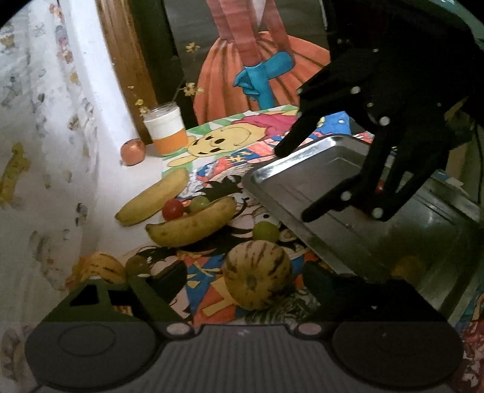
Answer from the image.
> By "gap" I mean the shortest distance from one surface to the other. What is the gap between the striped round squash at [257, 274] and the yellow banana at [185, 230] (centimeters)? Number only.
7.4
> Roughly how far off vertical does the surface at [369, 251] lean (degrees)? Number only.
89
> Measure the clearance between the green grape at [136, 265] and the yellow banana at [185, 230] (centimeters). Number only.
2.5
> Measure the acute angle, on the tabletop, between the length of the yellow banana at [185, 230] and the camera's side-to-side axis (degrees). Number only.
16
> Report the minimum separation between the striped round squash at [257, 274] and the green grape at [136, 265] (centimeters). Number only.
9.6
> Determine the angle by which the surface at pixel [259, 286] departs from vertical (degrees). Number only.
42
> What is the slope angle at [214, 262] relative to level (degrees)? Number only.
0
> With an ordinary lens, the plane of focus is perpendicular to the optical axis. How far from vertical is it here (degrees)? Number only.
35
